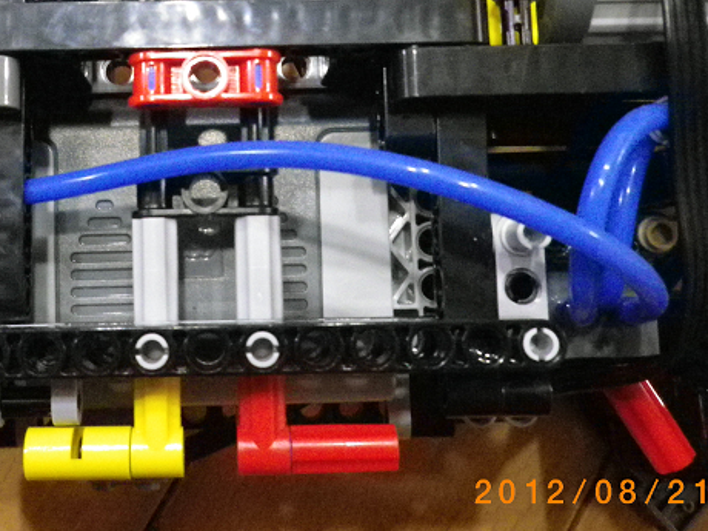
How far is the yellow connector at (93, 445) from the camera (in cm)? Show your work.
Edge pixels: (24, 438), (183, 430)
Physical size ~ 2.4 cm
Apparent size = sqrt((183 - 24)**2 + (438 - 430)**2) = 159 px
Focal length ~ 1000 px
Distance from the camera = focal length * physical size / apparent size = 1000 * 2.4 / 159 = 15.1 cm
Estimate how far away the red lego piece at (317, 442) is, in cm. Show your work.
Edge pixels: (236, 431), (395, 428)
Physical size ~ 2.5 cm
Apparent size = sqrt((395 - 236)**2 + (431 - 428)**2) = 159 px
Distance from the camera = focal length * physical size / apparent size = 1000 * 2.5 / 159 = 15.7 cm
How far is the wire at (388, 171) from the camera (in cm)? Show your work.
Edge pixels: (23, 183), (668, 305)
Physical size ~ 9.4 cm
Apparent size = sqrt((668 - 23)**2 + (305 - 183)**2) = 656 px
Distance from the camera = focal length * physical size / apparent size = 1000 * 9.4 / 656 = 14.3 cm
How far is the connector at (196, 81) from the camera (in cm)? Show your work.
Edge pixels: (132, 80), (279, 76)
Physical size ~ 2.2 cm
Apparent size = sqrt((279 - 132)**2 + (80 - 76)**2) = 147 px
Distance from the camera = focal length * physical size / apparent size = 1000 * 2.2 / 147 = 15.0 cm
